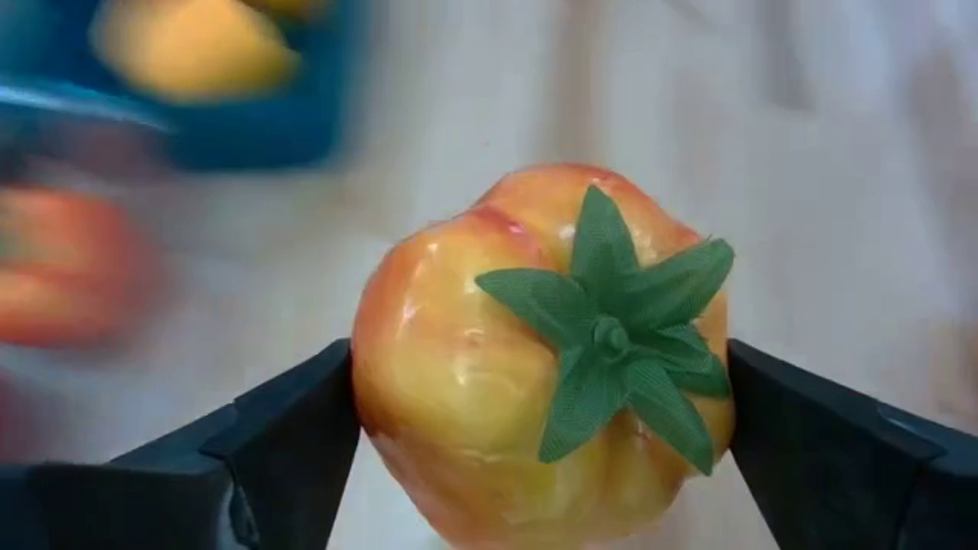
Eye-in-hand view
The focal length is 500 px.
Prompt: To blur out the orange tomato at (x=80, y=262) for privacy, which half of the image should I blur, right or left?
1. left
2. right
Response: 1. left

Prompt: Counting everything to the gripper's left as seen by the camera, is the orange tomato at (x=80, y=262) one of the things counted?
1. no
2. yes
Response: 2. yes

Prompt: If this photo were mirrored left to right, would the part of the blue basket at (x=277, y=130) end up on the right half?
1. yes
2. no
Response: 1. yes

